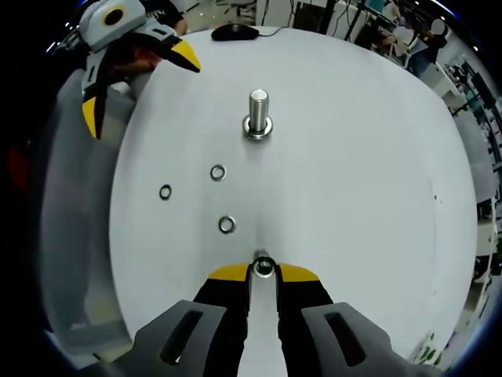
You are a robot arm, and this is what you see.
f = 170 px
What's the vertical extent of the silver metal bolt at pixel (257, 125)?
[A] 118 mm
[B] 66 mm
B
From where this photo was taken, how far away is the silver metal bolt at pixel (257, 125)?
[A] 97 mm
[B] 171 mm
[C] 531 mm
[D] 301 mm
B
